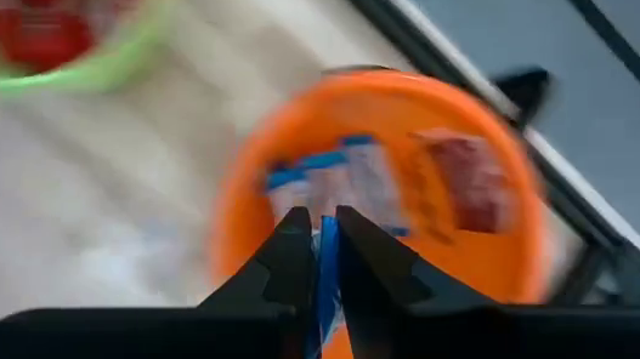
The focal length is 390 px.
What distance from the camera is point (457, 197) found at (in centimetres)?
24.9

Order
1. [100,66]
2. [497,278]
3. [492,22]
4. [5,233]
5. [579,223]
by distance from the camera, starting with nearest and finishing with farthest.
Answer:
[100,66], [497,278], [5,233], [579,223], [492,22]

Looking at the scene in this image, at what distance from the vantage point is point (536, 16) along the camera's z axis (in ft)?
4.46

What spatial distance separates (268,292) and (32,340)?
34 millimetres

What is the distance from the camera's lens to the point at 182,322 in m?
0.03

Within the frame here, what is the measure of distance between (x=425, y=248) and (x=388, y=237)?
0.634ft

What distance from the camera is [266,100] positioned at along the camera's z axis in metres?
0.31

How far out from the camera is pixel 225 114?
302 millimetres

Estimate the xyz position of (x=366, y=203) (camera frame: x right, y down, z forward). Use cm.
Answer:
(3.2, 1.6, 28.2)

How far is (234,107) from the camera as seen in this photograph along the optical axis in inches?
11.98

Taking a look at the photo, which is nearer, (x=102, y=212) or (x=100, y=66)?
(x=100, y=66)

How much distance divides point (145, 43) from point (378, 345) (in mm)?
214

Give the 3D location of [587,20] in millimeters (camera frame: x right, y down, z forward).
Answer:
(931, -559, 1415)

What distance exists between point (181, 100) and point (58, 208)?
0.387 ft

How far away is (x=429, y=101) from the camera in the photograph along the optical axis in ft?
0.71

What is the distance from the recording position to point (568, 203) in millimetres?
367

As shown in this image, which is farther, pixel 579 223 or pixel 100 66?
pixel 579 223

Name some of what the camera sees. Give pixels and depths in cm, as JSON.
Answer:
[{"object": "blue-and-white bar", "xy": [323, 291], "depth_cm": 9.2}]
